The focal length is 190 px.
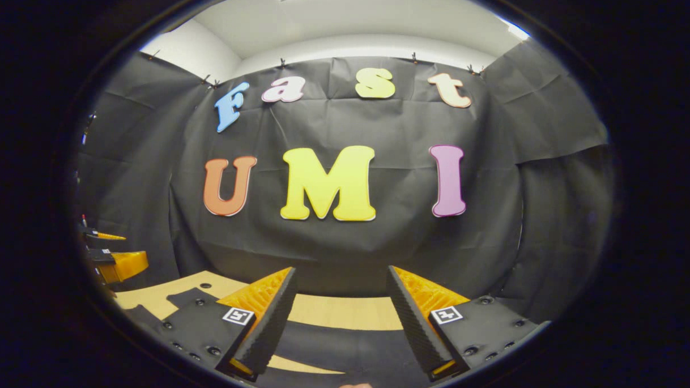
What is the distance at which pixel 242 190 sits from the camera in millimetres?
652

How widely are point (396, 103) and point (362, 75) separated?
0.264 meters

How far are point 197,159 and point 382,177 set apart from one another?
82.3 centimetres

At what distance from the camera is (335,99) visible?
0.698 meters

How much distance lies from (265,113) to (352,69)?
50.9cm

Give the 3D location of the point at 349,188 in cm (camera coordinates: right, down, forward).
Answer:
(1.7, -2.2, 63.0)

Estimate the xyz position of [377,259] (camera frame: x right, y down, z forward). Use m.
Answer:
(0.117, 0.269, 0.614)

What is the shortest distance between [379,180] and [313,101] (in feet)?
1.621

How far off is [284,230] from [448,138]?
2.516ft

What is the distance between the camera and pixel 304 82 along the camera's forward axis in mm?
706

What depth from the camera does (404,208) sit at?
0.615 metres

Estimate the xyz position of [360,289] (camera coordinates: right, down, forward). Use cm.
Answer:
(6.1, 43.0, 62.5)

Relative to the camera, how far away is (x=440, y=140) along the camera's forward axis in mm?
636

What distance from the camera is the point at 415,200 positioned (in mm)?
615

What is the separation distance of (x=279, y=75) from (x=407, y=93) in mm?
656

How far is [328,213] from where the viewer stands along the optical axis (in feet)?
2.056

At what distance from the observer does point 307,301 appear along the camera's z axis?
579mm

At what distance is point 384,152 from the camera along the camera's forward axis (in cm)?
64.3
